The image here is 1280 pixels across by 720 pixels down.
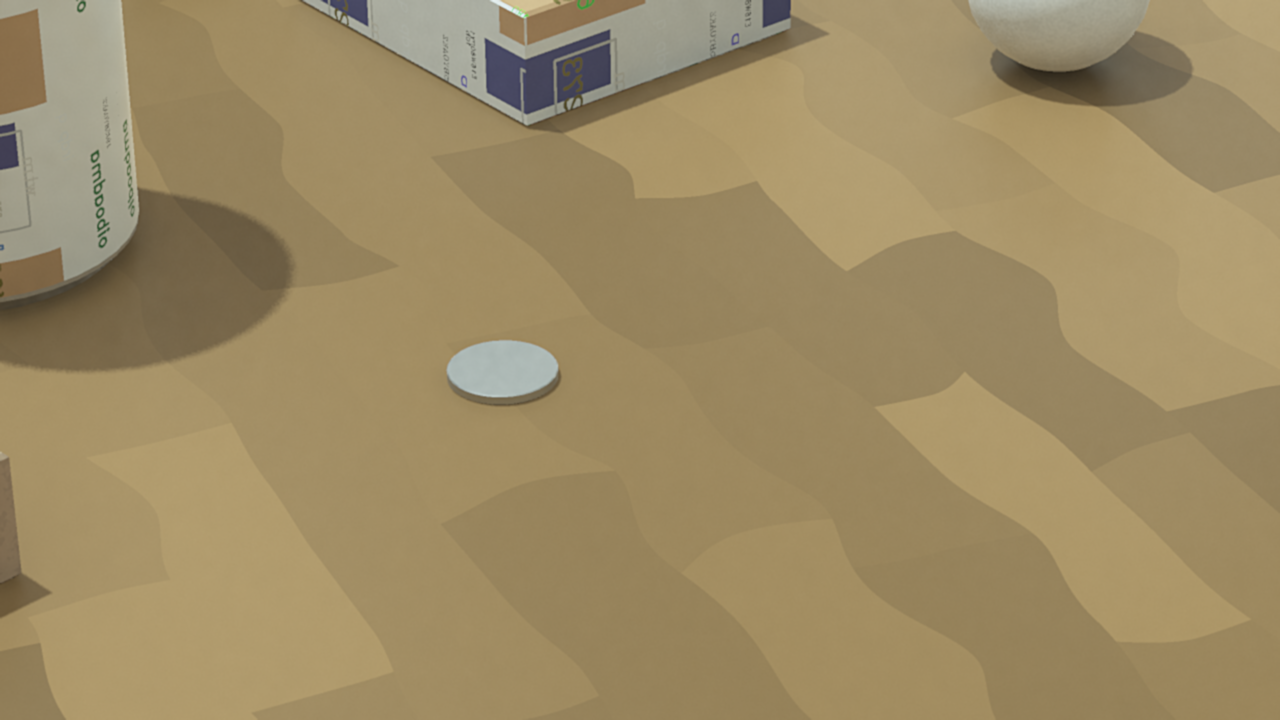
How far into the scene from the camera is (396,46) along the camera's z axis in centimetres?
83.3

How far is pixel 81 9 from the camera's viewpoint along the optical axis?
0.72m

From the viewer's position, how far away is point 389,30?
833 millimetres

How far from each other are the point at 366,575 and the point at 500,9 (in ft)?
0.58

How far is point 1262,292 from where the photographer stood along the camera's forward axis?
74.0 cm

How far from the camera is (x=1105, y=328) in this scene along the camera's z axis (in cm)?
72.8

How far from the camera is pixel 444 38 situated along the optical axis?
817 millimetres

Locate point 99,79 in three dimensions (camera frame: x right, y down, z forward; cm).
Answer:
(-10.3, -5.3, 72.9)

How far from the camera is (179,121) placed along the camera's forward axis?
0.81 m

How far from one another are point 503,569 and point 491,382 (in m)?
0.06

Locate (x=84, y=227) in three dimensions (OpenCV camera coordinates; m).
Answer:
(-0.107, -0.025, 0.737)

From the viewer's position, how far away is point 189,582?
65.6cm

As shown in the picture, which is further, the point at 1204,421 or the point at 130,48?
the point at 130,48

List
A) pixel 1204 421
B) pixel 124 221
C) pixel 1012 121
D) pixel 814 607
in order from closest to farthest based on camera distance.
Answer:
pixel 814 607 → pixel 1204 421 → pixel 124 221 → pixel 1012 121

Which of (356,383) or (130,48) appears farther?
(130,48)

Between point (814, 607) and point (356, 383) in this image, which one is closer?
point (814, 607)

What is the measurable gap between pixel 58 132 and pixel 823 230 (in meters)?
0.15

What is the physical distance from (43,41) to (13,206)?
3.3cm

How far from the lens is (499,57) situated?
803 millimetres

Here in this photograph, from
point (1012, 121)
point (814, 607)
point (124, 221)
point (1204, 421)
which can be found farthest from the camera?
point (1012, 121)

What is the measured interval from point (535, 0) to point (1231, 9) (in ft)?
0.53

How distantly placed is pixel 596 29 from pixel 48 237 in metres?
0.14

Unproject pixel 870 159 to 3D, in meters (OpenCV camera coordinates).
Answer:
(0.047, -0.041, 0.790)
